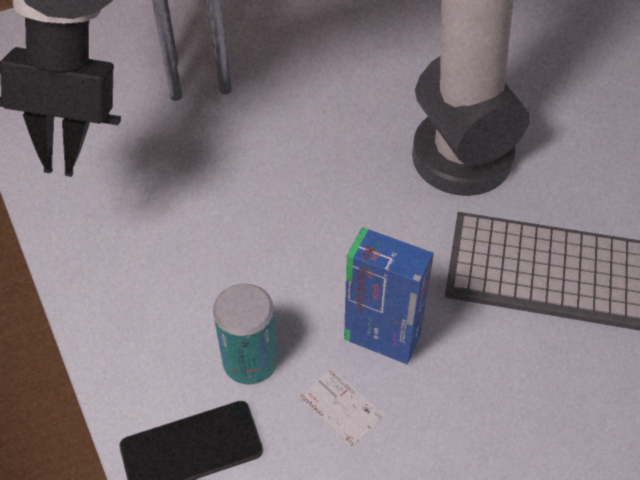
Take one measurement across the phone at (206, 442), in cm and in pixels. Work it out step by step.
Physical size: about 14.9 cm
Opposite edges: (125, 469), (255, 427)
Size in pixels = sqrt((255 - 125)^2 + (469 - 427)^2) = 137 px
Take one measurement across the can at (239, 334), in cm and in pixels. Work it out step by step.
Physical size: about 6.3 cm
Opposite edges: (217, 337), (275, 331)
Size in pixels = sqrt((275 - 217)^2 + (337 - 331)^2) = 58 px
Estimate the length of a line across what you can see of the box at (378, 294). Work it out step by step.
Physical size: about 8.9 cm
Opposite edges: (345, 289), (425, 302)
Size in pixels = sqrt((425 - 345)^2 + (302 - 289)^2) = 81 px
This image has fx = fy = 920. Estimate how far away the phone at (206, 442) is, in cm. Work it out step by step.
Distance from the camera = focal length * physical size / size in pixels = 920 * 14.9 / 137 = 100.1 cm
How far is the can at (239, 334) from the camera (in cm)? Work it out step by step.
Distance from the camera = focal length * physical size / size in pixels = 920 * 6.3 / 58 = 99.9 cm
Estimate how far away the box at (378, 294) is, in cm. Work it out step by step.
Distance from the camera = focal length * physical size / size in pixels = 920 * 8.9 / 81 = 101.1 cm
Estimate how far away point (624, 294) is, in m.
1.130
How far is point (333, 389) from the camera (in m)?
1.074
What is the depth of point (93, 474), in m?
2.006
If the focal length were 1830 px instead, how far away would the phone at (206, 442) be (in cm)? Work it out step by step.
Distance from the camera = focal length * physical size / size in pixels = 1830 * 14.9 / 137 = 199.0 cm
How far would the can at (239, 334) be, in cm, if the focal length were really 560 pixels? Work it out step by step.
Distance from the camera = focal length * physical size / size in pixels = 560 * 6.3 / 58 = 60.8 cm
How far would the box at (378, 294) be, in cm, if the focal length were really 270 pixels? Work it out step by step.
Distance from the camera = focal length * physical size / size in pixels = 270 * 8.9 / 81 = 29.7 cm
